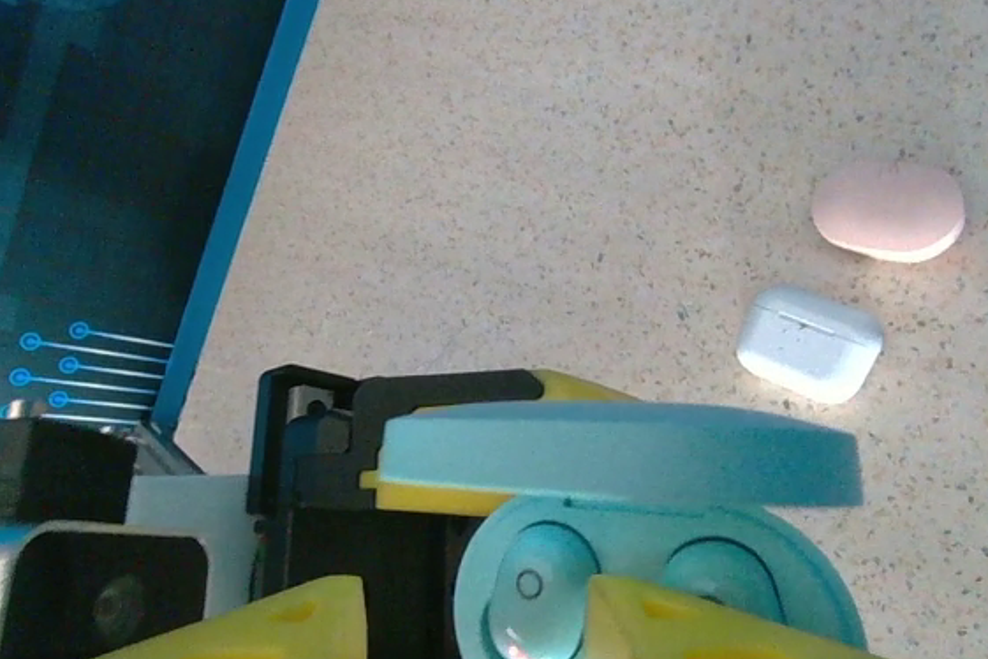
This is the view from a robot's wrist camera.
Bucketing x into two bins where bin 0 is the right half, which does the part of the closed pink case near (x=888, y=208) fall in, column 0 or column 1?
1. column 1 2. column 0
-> 2
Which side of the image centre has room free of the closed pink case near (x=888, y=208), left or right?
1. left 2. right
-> 1
